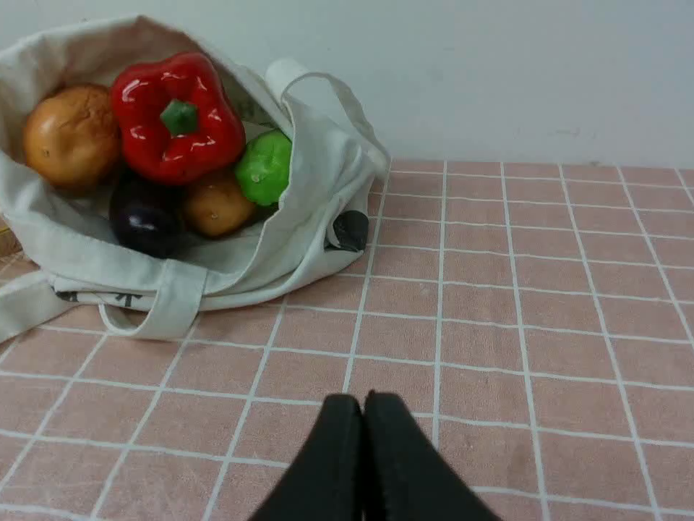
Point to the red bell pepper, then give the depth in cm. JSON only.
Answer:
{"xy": [175, 138], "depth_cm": 40.4}

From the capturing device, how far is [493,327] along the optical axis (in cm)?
40.2

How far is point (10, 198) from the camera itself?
37.2cm

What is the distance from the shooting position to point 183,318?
37.2cm

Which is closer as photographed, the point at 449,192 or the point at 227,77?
the point at 227,77

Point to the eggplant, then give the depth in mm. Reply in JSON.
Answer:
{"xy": [144, 217], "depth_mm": 394}

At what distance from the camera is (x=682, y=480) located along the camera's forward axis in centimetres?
31.6

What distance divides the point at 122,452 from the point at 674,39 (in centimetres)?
49.8

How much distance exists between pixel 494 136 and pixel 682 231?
0.561 ft

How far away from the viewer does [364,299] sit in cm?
42.0

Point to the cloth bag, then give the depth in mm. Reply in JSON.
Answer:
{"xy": [306, 239], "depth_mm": 415}

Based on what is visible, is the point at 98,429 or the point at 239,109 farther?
the point at 239,109

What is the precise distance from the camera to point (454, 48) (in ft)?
1.780

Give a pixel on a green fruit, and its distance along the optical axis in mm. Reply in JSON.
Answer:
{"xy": [265, 167], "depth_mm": 428}

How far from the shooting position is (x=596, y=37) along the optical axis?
0.528m

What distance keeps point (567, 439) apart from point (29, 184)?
1.084 ft

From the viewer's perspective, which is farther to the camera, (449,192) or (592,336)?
(449,192)

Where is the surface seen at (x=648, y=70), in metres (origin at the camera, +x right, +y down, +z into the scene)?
(0.244, -0.153, 0.541)

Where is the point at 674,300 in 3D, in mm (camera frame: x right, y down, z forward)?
(211, 26, 432)

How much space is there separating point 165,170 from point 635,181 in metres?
0.392

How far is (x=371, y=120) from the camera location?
0.588 m

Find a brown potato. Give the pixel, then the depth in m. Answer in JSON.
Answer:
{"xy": [71, 133], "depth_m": 0.385}
